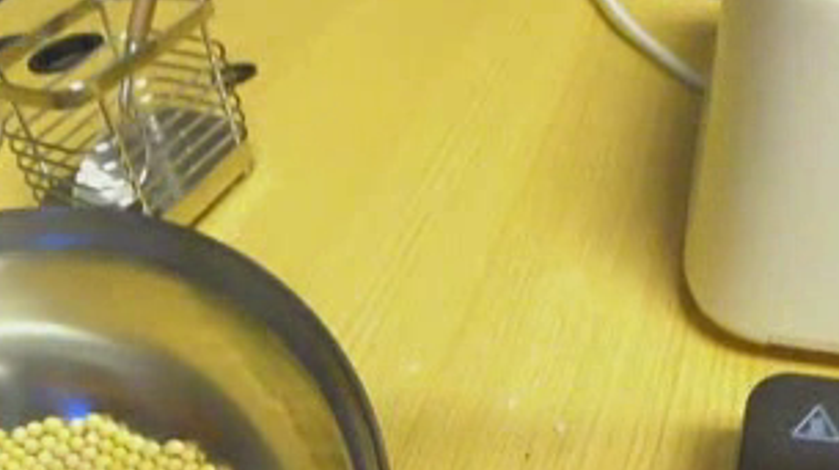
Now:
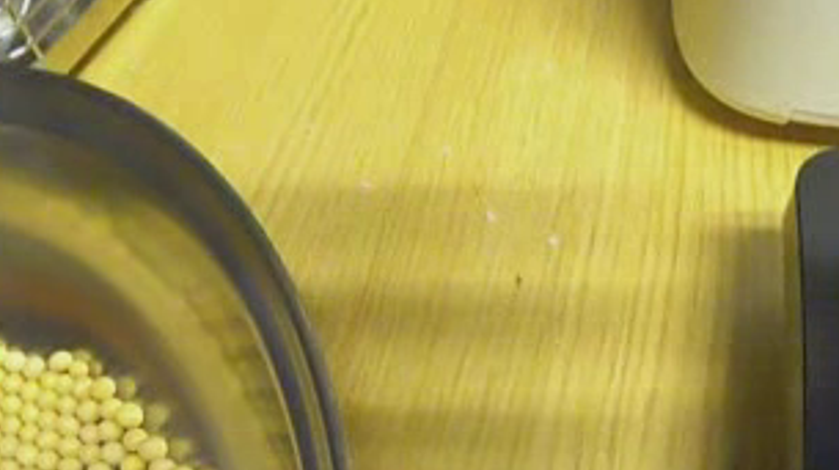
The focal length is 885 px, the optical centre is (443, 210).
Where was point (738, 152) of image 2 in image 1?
[723, 365]
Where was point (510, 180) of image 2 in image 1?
[532, 372]
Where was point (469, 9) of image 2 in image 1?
[518, 219]
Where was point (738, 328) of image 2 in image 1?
out of view
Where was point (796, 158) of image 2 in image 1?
[759, 375]
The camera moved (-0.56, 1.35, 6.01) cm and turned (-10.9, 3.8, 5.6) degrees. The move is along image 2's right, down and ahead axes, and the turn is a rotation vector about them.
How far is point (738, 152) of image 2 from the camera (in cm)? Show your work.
Match in image 1: (723, 365)
Lens distortion: too large to triangulate
Estimated depth ≈ 26.1 cm
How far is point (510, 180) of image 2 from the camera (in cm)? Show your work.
Match in image 1: (532, 372)
Lens distortion: too large to triangulate
Estimated depth ≈ 26.4 cm
